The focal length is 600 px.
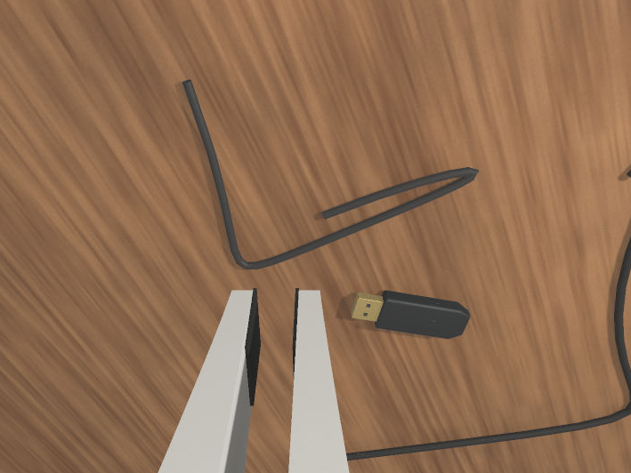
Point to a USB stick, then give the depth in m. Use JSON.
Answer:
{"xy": [412, 314], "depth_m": 0.275}

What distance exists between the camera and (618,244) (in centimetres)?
26.7

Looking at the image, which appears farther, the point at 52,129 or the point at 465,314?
the point at 465,314

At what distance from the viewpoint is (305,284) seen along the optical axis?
0.275 meters

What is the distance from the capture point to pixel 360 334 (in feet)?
0.957

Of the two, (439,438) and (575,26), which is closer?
(575,26)

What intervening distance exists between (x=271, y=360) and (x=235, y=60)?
5.87 inches

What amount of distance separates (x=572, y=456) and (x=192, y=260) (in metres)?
0.246

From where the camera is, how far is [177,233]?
25.8cm

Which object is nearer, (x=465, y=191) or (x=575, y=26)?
(x=575, y=26)

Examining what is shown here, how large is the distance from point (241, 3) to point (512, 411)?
24.7 centimetres

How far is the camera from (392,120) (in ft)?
0.763

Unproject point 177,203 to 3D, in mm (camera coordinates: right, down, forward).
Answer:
(-57, -14, 250)

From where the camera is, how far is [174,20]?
210 mm

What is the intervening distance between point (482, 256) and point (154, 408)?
0.605ft

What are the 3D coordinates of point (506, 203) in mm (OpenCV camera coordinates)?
(80, -14, 254)

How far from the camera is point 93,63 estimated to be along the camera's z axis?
21.8cm

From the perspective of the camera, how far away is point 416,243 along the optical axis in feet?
0.865
